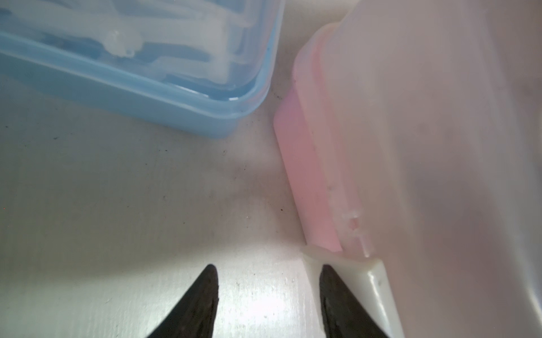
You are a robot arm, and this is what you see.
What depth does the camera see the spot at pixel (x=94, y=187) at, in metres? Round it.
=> 0.13m
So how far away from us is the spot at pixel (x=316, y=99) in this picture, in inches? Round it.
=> 4in
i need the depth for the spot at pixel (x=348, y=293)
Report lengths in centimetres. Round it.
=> 7cm
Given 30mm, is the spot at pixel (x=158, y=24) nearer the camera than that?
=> no
